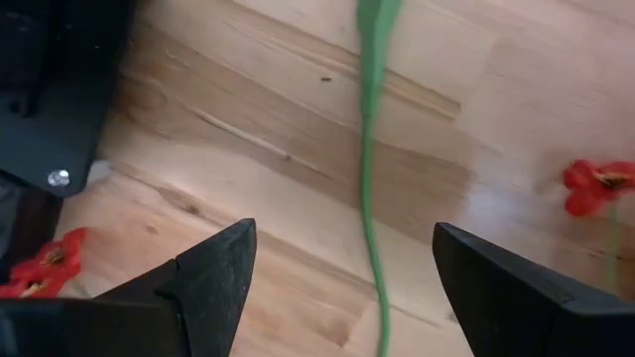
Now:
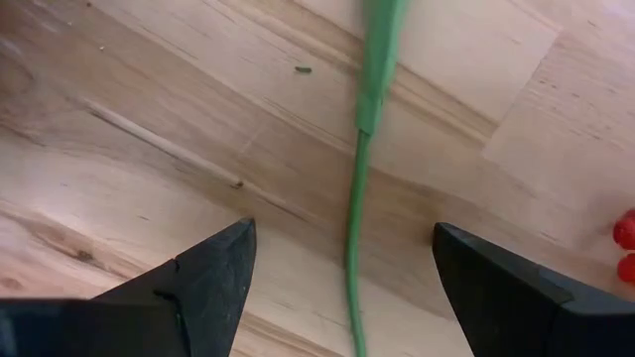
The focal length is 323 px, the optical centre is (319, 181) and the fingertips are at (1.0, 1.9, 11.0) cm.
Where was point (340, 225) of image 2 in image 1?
[356, 182]
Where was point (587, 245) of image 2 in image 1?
[543, 189]
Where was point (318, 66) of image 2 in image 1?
[335, 76]
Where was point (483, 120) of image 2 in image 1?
[450, 102]
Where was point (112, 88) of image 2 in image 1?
[211, 102]
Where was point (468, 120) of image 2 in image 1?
[439, 103]
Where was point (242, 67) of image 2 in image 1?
[288, 82]
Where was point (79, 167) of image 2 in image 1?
[191, 152]
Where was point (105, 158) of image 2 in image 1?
[207, 145]
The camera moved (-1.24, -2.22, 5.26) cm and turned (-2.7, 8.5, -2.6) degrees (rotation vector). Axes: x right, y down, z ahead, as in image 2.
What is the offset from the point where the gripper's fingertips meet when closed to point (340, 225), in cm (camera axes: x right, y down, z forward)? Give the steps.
In image 1: (356, 182)
Lens distortion: small
With the camera's turn undone = (356, 182) rotated by (2.7, -8.5, 2.6) degrees = (308, 167)
Shift in y = 167 - 225 = -58 px
Pixels from centre = 167 - 181 = -14 px
Depth = (focal length * move down - pixels from centre * move ahead) / shift = (323 * (-2.22) - (-14) * 5.26) / (-58) = (-717.06 - (-73.64)) / (-58) = -643.42 / (-58) = 11.1 cm
Right of the camera = (x - centre x) * depth / focal length = (340 - 319) * 11.1 / 323 = 0.7 cm
Down from the camera = (y - centre y) * depth / focal length = (225 - 181) * 11.1 / 323 = 1.5 cm
From the fingertips = (right, down, depth) - fingertips = (0.7, 1.5, 11.1) - (1.0, 1.9, 11.0) = (-0.3, -0.4, 0.1) cm
If I closed now, would that point be between the fingertips? yes
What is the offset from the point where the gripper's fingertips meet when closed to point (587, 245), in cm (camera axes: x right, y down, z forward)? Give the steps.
In image 1: (543, 189)
Lens distortion: small
With the camera's turn undone = (543, 189) rotated by (2.7, -8.5, 2.6) degrees = (478, 182)
Shift in x = 478 - 587 = -109 px
Pixels from centre = 478 - 319 = 159 px
Depth = (focal length * move right - pixels from centre * move ahead) / shift = (323 * (-1.24) - 159 * 5.26) / (-109) = (-400.52 - 836.34) / (-109) = -1236.86 / (-109) = 11.3 cm
Right of the camera = (x - centre x) * depth / focal length = (587 - 319) * 11.3 / 323 = 9.4 cm
Down from the camera = (y - centre y) * depth / focal length = (245 - 181) * 11.3 / 323 = 2.2 cm
From the fingertips = (right, down, depth) - fingertips = (9.4, 2.2, 11.3) - (1.0, 1.9, 11.0) = (8.4, 0.3, 0.3) cm
If I closed now, would that point be between the fingertips? no
